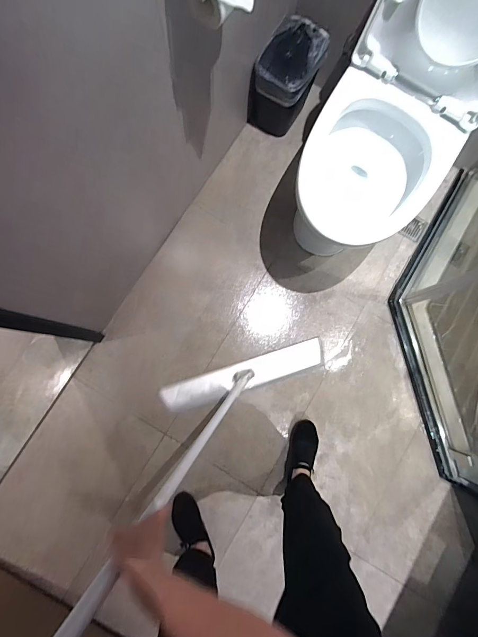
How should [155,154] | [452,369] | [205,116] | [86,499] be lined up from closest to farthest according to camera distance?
1. [155,154]
2. [205,116]
3. [86,499]
4. [452,369]

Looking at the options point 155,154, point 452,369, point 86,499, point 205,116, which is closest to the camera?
point 155,154

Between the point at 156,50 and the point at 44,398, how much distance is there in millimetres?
1017

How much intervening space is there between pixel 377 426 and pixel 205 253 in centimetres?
85.7

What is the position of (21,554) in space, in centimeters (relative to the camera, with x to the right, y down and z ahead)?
(-65.8, 71.2, 98.9)

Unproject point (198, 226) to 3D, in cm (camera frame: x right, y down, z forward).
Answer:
(-14.7, -33.4, 119.0)

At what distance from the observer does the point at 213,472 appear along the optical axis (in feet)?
3.603

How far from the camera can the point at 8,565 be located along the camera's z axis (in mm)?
978

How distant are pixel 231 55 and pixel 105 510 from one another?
1.380m

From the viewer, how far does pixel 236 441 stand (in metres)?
1.119

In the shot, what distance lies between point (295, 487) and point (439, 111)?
1079 millimetres

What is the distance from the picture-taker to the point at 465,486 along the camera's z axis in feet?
3.491

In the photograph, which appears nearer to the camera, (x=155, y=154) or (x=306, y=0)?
(x=155, y=154)

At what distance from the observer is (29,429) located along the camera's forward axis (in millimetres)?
1064

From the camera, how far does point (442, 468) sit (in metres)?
1.097

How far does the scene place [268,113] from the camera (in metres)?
1.207

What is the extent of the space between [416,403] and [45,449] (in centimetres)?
124.9

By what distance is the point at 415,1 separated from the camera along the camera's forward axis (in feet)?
2.369

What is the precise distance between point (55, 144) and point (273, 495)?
1.117 m

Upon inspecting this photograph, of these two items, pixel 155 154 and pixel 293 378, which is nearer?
pixel 155 154

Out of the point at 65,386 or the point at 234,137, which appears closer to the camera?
the point at 65,386

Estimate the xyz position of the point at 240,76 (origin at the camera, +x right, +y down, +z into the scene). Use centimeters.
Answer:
(0.6, -74.6, 100.9)

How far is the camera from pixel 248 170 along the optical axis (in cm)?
124.1
